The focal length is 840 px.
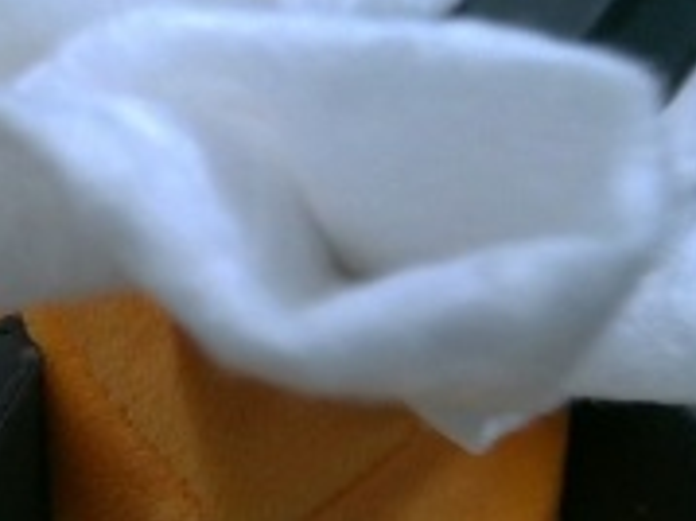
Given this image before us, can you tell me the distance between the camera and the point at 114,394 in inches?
3.05

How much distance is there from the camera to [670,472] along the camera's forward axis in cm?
7.9

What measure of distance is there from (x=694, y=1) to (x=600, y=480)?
48mm

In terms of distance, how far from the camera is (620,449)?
87 mm

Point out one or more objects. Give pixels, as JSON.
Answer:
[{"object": "white wipe", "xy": [285, 149]}]

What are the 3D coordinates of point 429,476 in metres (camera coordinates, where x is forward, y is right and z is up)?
(0.080, 0.007, -0.020)

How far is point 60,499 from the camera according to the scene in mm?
84

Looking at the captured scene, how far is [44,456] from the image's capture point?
8.2 centimetres

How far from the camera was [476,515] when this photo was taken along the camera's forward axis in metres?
0.085

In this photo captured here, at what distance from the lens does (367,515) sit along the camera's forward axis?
0.078m

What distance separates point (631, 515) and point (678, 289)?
25 millimetres

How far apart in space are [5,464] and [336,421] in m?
0.029

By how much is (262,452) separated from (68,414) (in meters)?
0.021

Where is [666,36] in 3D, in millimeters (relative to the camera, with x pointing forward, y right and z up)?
(66, 23, 16)

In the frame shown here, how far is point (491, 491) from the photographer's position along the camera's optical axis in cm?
8.5
